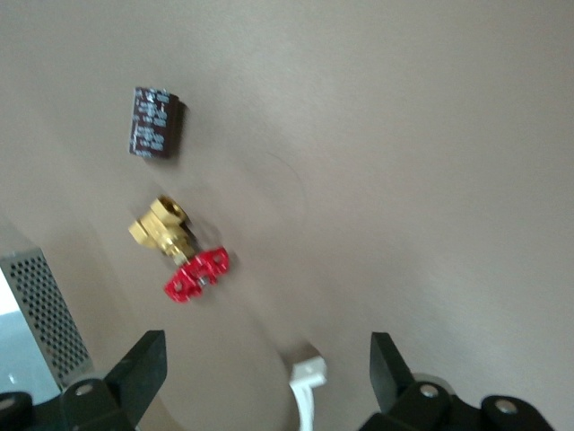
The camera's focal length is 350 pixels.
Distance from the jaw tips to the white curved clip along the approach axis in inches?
Roughly 3.6 inches.

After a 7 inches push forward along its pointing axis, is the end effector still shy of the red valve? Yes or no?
No

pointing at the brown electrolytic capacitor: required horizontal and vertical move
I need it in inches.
The offset is 3.2 inches left and 4.9 inches up.

